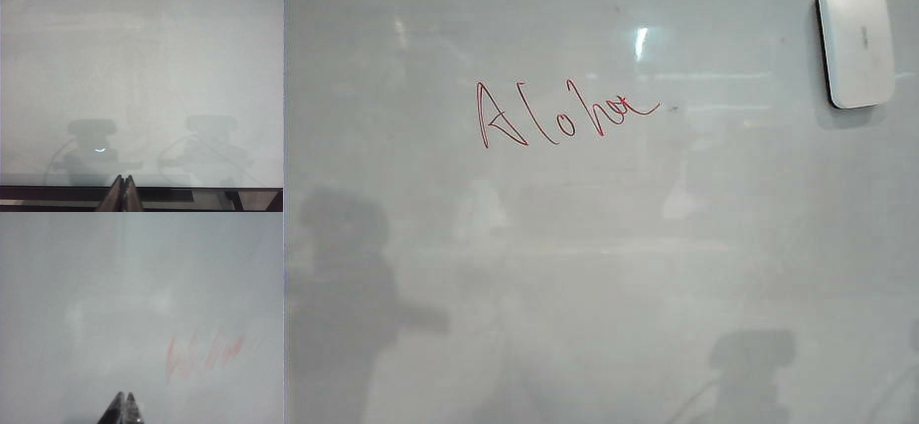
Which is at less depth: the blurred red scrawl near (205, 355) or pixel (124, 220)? pixel (124, 220)
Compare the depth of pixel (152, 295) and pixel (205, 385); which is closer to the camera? pixel (152, 295)
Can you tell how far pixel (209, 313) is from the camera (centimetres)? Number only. 35.5
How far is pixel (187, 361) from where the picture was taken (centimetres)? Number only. 37.3
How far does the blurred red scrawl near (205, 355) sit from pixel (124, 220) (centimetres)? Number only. 26.8
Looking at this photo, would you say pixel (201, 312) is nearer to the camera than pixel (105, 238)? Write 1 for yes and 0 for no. 0
